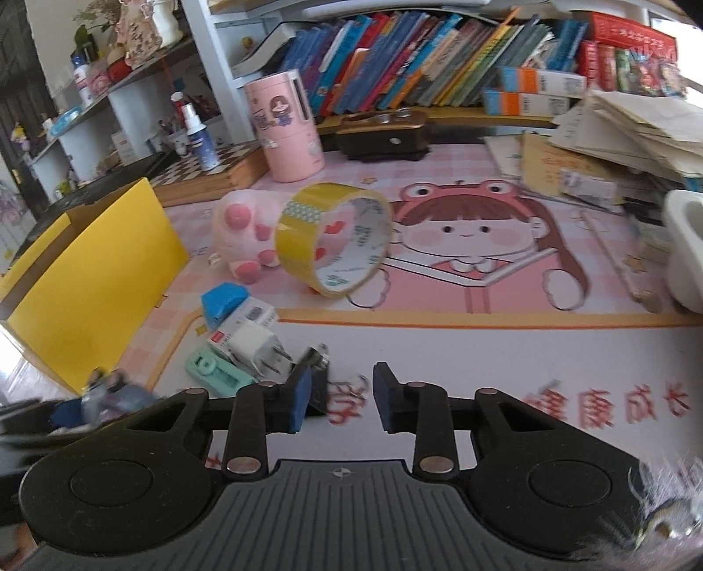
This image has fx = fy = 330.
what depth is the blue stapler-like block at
10.1 in
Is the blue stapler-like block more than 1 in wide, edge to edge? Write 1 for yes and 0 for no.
1
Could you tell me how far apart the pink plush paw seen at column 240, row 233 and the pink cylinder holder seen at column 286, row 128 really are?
8.6 in
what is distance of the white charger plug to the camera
8.4 in
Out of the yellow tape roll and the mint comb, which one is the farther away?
the yellow tape roll
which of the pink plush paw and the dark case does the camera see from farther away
the dark case
